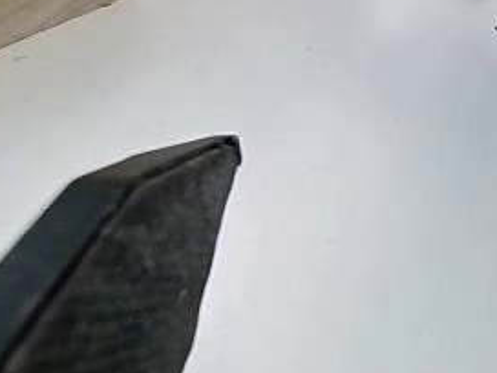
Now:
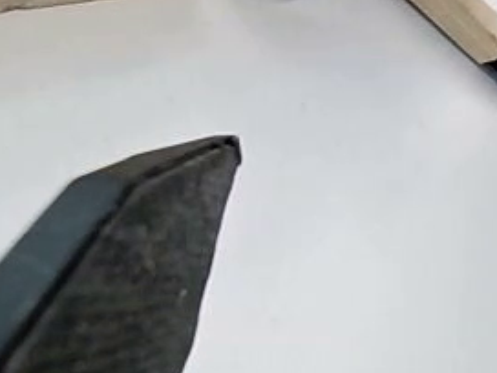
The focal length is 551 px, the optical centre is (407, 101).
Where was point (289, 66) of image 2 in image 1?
[281, 12]
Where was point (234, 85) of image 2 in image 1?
[237, 43]
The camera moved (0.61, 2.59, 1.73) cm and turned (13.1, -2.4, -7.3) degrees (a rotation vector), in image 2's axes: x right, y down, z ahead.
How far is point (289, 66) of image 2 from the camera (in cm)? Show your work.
Same point in image 1: (281, 12)
Lens distortion: small
Without the rotation = (281, 12) rotated by (-13.1, 2.4, 7.3) degrees = (311, 125)
Disparity in y = 125 - 66 = 59 px
Pixels from centre = 125 - 101 = 24 px
Depth = (focal length × move down - pixels from centre × move ahead) / disparity = (551 × 2.59 - 24 × 1.73) / 59 = (1427.09 - 41.52) / 59 = 1385.57 / 59 = 23.5 cm
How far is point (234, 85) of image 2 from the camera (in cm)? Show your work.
Same point in image 1: (237, 43)
Lens distortion: small
Without the rotation = (237, 43) rotated by (-13.1, 2.4, 7.3) degrees = (263, 150)
Disparity in y = 150 - 85 = 65 px
Pixels from centre = 150 - 101 = 49 px
Depth = (focal length × move down - pixels from centre × move ahead) / disparity = (551 × 2.59 - 49 × 1.73) / 65 = (1427.09 - 84.77) / 65 = 1342.32 / 65 = 20.7 cm
